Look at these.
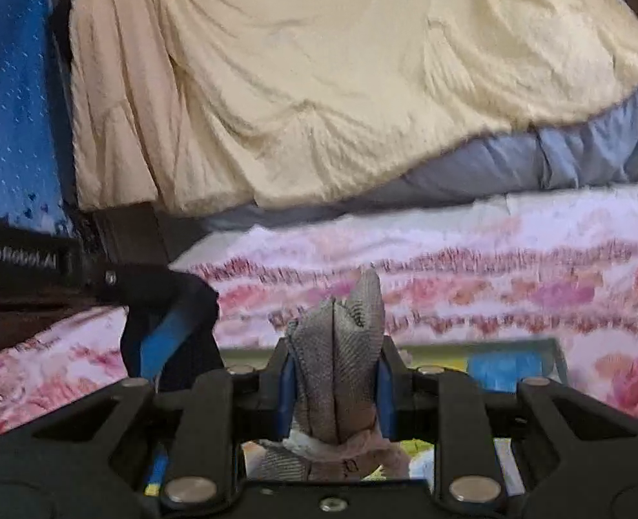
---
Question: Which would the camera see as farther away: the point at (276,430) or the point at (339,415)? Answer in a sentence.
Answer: The point at (339,415) is farther.

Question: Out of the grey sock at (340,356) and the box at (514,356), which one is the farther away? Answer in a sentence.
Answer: The farther one is the box.

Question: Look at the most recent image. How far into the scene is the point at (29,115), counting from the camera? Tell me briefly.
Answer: 1.116 m from the camera.

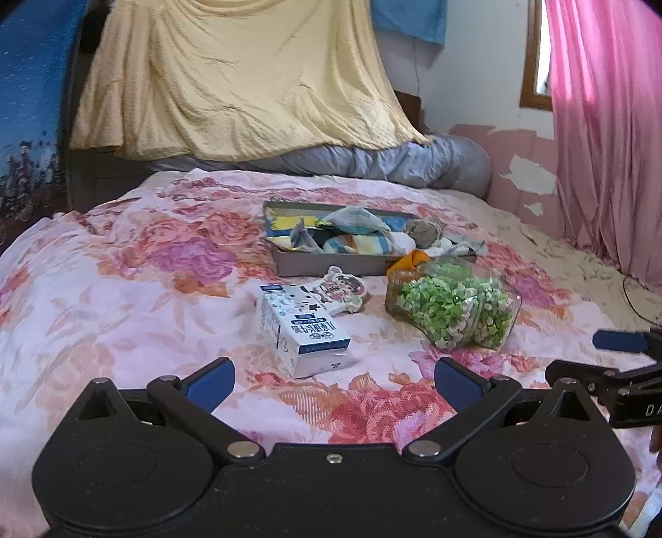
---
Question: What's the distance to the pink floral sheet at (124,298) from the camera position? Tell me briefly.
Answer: About 0.221 m from the camera.

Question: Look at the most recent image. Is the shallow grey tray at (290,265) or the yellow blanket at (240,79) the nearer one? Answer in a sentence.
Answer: That's the shallow grey tray.

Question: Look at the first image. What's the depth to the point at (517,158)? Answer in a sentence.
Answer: Its depth is about 0.885 m.

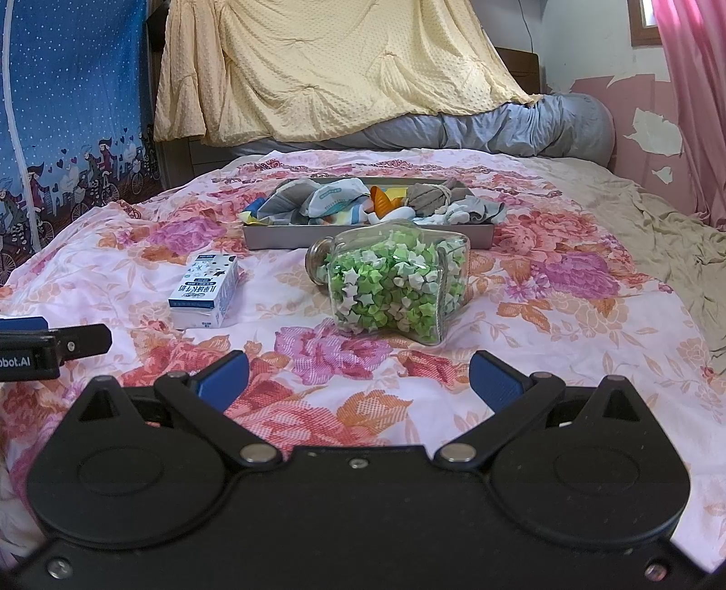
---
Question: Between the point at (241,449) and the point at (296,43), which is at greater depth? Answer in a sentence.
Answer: My answer is the point at (296,43).

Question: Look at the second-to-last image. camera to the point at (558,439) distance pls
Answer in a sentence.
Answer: I'd estimate 0.052 m.

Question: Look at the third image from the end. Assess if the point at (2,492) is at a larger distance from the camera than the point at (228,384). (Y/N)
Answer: N

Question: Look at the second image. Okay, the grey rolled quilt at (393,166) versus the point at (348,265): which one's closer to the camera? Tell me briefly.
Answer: The point at (348,265), I think.

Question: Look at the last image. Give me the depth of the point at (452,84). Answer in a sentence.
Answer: I'd estimate 1.133 m.

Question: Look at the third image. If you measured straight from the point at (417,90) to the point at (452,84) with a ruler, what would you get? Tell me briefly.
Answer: ~0.151 m

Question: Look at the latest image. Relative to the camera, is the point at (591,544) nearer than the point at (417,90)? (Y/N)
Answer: Y

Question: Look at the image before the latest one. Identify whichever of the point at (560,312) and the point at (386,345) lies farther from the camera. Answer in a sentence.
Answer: The point at (560,312) is further away.

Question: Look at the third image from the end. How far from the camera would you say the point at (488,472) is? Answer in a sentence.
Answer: The camera is 0.062 m from the point at (488,472).

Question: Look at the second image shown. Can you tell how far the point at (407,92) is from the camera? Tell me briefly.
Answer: Approximately 1.770 m.

